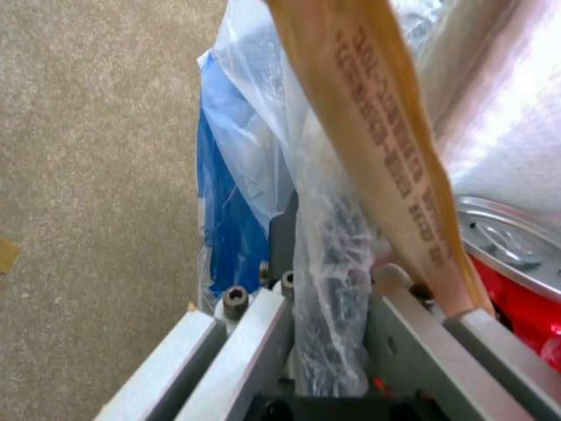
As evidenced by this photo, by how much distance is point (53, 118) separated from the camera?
396 millimetres

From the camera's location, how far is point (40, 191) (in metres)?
0.364

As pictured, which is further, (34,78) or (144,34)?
(144,34)

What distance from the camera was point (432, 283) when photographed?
98 millimetres

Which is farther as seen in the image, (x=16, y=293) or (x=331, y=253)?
(x=16, y=293)

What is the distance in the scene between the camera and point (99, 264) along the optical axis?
37.3 centimetres

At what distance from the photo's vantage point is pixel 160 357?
76 millimetres

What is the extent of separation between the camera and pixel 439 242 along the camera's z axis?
0.092 m

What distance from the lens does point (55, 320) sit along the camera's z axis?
342 millimetres

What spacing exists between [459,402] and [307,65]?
0.225 ft

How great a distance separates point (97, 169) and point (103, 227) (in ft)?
0.209

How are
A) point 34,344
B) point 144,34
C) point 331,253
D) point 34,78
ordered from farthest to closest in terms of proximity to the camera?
point 144,34 → point 34,78 → point 34,344 → point 331,253

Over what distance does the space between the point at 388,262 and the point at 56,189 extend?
0.429m

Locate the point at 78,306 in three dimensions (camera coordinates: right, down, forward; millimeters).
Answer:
(-249, 90, 353)

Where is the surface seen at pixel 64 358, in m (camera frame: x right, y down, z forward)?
(-0.254, 0.132, 0.337)

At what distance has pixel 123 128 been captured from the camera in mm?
431

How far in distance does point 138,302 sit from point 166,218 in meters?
0.096
